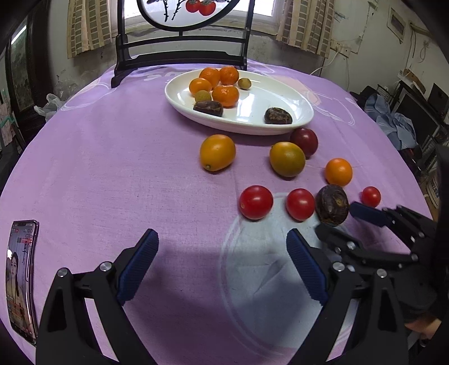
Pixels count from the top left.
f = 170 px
Q: Imagine showing someone this image flipped left-to-right; which object would they see farther right, the dark brown fruit near <331, 199> or the dark red tomato near <256, 198>?
A: The dark red tomato.
Q: To keep the dark brown fruit near <331, 199> from colliding with the dark red tomato near <256, 198>, which sideways direction in the image should it not be moved, right or left?
A: Left.
